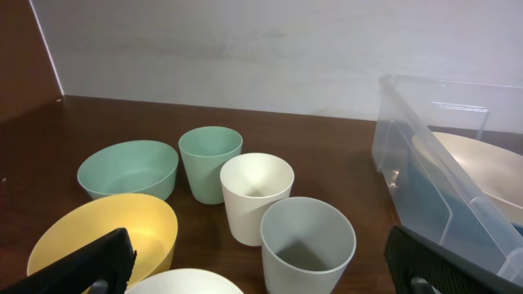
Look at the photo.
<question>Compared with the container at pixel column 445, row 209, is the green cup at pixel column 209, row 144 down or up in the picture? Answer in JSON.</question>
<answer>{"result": "up"}</answer>
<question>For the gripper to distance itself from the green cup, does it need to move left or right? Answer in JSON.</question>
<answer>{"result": "right"}</answer>
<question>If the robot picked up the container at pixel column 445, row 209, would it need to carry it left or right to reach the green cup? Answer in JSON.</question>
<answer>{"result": "left"}</answer>
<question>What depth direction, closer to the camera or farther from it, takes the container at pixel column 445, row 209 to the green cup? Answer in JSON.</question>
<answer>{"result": "farther"}</answer>
